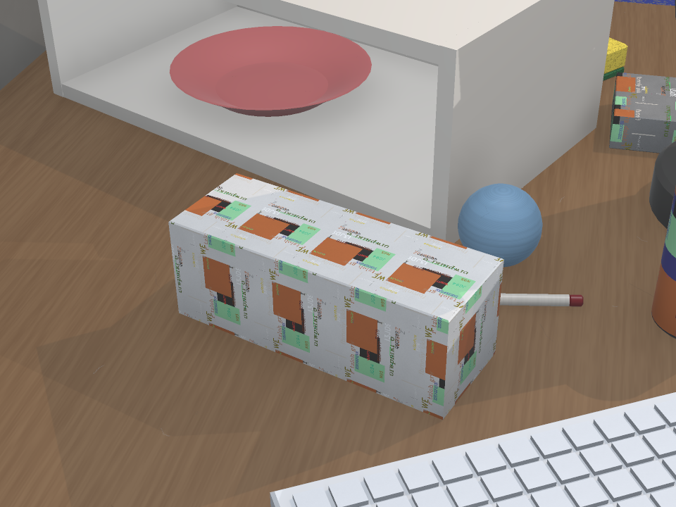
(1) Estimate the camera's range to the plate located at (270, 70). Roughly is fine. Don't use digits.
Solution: Ninety-six centimetres.
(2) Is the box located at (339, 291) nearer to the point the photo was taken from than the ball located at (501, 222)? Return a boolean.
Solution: True
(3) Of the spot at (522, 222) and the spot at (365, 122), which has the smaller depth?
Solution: The spot at (522, 222).
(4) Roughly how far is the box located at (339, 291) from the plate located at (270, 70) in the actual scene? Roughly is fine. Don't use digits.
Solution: Forty-one centimetres.
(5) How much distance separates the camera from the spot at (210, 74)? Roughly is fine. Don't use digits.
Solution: Ninety-five centimetres.
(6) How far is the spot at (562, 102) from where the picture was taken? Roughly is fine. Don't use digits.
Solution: Eighty-three centimetres.
